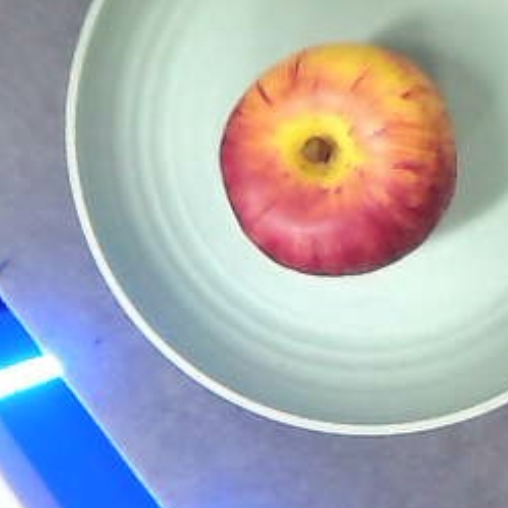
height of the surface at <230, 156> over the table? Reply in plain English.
Measured up from the table, the surface at <230, 156> is at 60 mm.

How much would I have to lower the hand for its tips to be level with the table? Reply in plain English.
The fingertips are 193 mm off the table.

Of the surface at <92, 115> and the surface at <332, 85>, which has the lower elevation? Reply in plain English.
The one that's lower is the surface at <92, 115>.

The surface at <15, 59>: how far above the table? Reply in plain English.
Measured up from the table, the surface at <15, 59> is at 0 mm.

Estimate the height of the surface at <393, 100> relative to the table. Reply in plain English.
The surface at <393, 100> is 65 mm above the table.

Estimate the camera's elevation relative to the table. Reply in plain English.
The camera is 323 mm above the table.

